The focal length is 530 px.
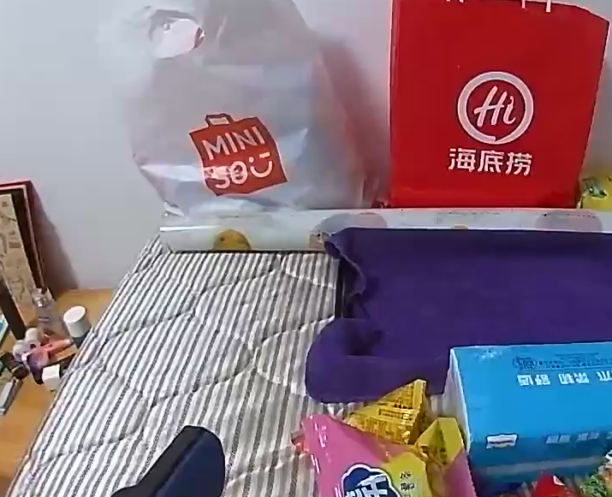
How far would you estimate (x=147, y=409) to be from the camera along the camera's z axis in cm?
40.0

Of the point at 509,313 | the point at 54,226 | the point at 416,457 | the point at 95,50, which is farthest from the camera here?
the point at 54,226

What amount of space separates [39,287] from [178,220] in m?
0.33

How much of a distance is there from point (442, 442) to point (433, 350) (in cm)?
14.3

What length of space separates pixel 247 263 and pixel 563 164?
376 mm

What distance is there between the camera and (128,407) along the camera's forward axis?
401 mm

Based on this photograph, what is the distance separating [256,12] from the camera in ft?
1.55

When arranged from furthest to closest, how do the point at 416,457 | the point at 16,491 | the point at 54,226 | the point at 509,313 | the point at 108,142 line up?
the point at 54,226
the point at 108,142
the point at 509,313
the point at 16,491
the point at 416,457

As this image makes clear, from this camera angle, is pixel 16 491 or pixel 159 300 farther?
pixel 159 300

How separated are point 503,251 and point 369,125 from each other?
0.838 feet

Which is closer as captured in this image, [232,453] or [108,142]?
[232,453]

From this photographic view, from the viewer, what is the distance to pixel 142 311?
513 mm

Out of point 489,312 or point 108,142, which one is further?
point 108,142

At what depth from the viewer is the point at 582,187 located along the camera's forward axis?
1.942 feet

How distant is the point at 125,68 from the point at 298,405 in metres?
0.39

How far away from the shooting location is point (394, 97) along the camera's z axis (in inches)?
21.72

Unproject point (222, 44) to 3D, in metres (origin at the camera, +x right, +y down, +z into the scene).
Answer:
(-0.088, -0.191, 0.471)

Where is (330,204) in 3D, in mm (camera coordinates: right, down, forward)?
(27, -50, 594)

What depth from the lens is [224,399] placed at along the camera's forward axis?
40.3cm

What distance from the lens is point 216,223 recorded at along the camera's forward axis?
22.76 inches

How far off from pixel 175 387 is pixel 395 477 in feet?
0.76

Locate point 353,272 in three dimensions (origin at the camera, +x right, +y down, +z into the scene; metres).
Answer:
(0.045, 0.023, 0.503)

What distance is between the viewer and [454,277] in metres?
0.51
